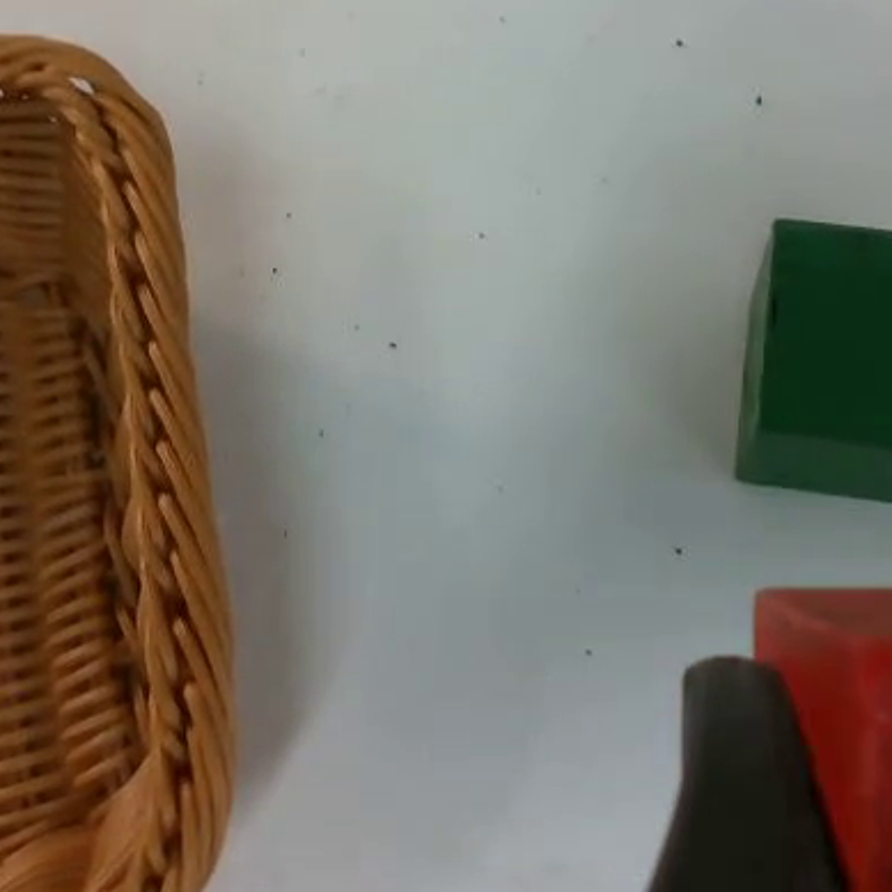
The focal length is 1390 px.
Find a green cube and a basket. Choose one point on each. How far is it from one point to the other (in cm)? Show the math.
Green cube: pixel (877, 324), depth ~ 30.2 cm
Basket: pixel (21, 640), depth ~ 32.3 cm
Offset across the image ~ 20.5 cm
Depth offset = 32.3 - 30.2 = 2.1 cm
Distance = sqrt(offset across the image**2 + depth offset**2) = sqrt(20.5**2 + 2.1**2) = 20.6 cm
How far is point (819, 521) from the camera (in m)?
0.34
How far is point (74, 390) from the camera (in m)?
0.34
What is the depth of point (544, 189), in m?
0.37
